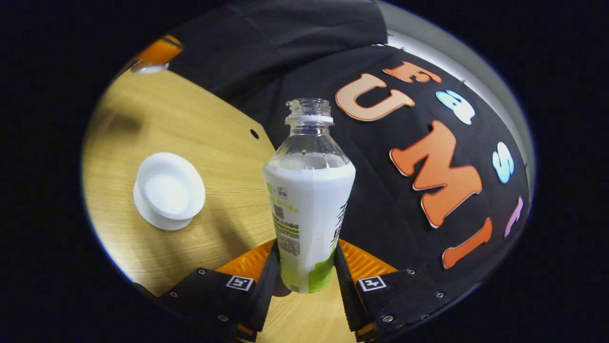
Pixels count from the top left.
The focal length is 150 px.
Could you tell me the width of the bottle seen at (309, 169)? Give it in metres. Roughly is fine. About 0.05 metres
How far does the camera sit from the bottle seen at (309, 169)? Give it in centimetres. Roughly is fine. About 8 centimetres
